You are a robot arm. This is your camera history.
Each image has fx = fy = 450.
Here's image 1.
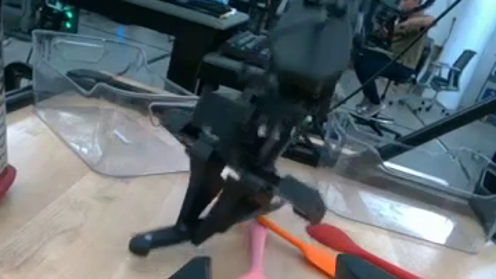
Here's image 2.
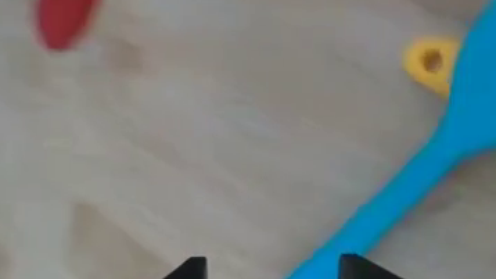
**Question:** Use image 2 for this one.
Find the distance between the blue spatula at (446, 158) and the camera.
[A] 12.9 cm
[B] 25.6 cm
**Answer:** A

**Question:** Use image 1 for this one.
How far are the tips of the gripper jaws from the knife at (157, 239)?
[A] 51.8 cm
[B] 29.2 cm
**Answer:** B

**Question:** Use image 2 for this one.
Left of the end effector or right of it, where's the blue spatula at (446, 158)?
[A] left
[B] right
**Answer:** B

